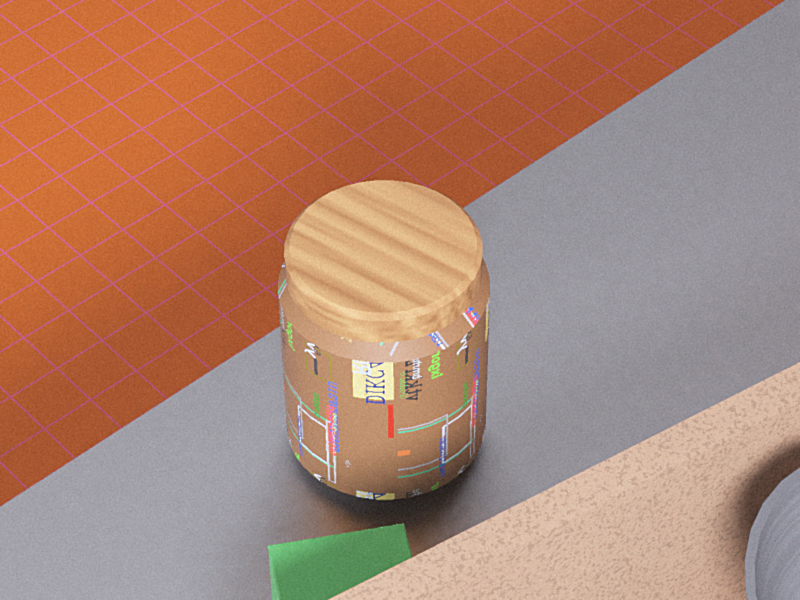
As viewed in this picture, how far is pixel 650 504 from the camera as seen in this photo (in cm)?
71.9

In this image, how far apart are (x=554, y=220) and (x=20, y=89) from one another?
43.54 inches

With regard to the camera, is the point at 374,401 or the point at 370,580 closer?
the point at 370,580

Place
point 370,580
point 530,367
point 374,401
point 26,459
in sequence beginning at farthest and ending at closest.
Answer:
point 26,459, point 530,367, point 374,401, point 370,580

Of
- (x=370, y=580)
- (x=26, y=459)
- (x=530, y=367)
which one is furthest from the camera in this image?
(x=26, y=459)

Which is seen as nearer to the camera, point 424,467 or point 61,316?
point 424,467

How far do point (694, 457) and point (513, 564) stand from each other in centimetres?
6.8

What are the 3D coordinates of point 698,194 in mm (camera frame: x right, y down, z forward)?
(127, -45, 970)

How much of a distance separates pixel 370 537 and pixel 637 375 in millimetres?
153

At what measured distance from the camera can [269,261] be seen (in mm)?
1836

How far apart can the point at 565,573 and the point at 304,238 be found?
16.5 centimetres

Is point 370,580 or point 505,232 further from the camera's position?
point 505,232

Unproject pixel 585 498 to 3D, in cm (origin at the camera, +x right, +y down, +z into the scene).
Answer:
(5.7, 6.1, 70.4)

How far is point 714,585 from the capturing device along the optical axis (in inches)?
30.68

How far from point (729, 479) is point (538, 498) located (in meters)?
0.072

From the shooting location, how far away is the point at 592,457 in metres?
0.871

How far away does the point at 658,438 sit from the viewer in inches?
28.36

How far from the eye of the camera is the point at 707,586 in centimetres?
77.7

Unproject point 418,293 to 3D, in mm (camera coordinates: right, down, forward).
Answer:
(6, -2, 790)

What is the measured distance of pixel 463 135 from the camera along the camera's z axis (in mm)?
1938

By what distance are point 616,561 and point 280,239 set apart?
1.142m

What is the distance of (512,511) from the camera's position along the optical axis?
701 millimetres

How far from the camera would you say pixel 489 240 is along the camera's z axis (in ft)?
3.123
